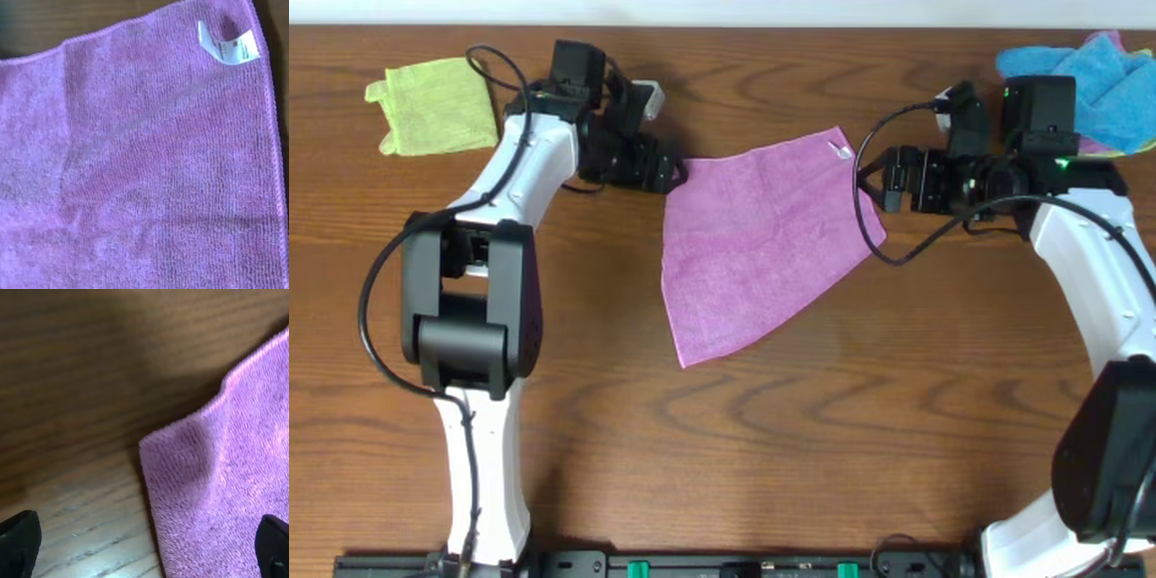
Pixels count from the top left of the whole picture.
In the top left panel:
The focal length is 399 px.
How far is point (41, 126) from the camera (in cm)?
29.2
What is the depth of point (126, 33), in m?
0.263
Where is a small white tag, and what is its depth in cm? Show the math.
Location: (230, 47)
Edges: (198, 40), (257, 50)
Size in pixels = √((257 - 198)² + (50 - 40)²) = 60 px
True size ≈ 3.5 cm
Distance from the camera = focal length × true size / size in pixels = 399 × 3.5 / 60 = 23.3 cm
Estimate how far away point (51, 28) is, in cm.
30.3
